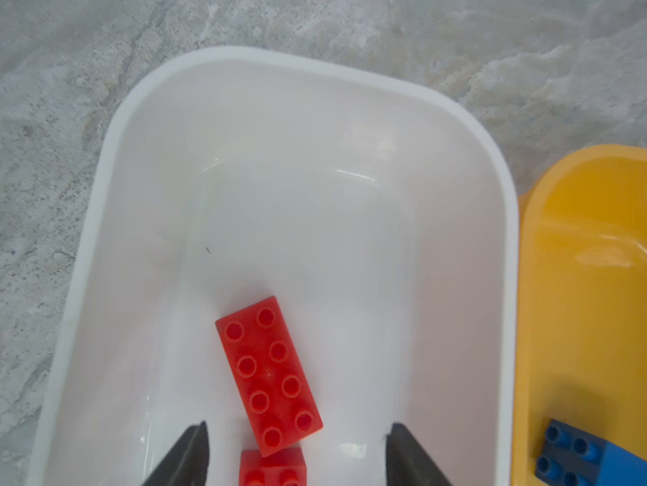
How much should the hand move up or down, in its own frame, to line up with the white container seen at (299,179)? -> 37 mm up
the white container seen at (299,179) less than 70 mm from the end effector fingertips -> nope
